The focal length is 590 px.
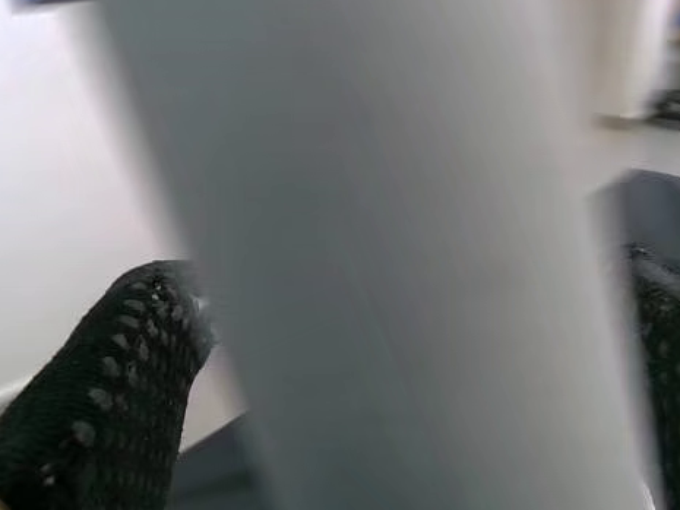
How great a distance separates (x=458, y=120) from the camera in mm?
48

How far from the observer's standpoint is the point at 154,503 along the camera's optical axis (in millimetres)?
72

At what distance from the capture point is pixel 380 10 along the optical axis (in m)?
0.04

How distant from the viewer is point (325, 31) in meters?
0.04

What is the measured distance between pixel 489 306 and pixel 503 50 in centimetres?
2.2

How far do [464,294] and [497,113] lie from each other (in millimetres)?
16

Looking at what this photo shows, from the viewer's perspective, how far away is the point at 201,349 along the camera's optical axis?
3.28 inches

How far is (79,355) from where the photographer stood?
0.07 meters

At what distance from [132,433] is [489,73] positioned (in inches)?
2.08

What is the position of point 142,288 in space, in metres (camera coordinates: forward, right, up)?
(0.079, -0.026, -0.005)

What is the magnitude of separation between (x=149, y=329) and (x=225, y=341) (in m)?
0.02

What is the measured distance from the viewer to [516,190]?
0.05m

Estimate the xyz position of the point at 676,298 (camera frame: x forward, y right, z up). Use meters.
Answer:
(0.073, 0.042, -0.005)

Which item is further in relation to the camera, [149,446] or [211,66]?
[149,446]

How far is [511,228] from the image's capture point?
5.1 cm

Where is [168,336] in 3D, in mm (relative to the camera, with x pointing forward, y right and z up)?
(78, -22, -11)

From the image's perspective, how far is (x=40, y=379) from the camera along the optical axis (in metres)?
0.06

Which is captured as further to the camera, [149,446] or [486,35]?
[149,446]
